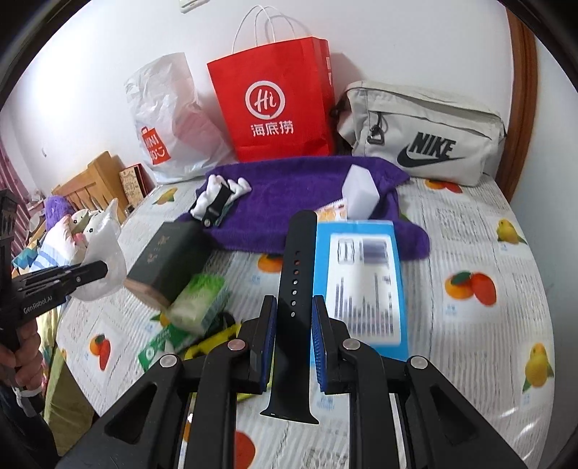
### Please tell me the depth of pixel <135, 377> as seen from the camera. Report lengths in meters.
Pixel <135, 377> sits about 0.194 meters away.

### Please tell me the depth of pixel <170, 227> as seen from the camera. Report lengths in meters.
Pixel <170, 227> sits about 0.286 meters away.

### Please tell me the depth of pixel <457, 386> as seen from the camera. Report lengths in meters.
Pixel <457, 386> sits about 0.144 meters away.

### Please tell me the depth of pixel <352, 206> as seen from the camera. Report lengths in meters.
Pixel <352, 206> sits about 0.286 meters away.

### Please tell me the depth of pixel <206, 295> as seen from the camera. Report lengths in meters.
Pixel <206, 295> sits about 0.236 meters away.

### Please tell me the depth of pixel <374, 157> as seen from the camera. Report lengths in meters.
Pixel <374, 157> sits about 0.370 meters away.

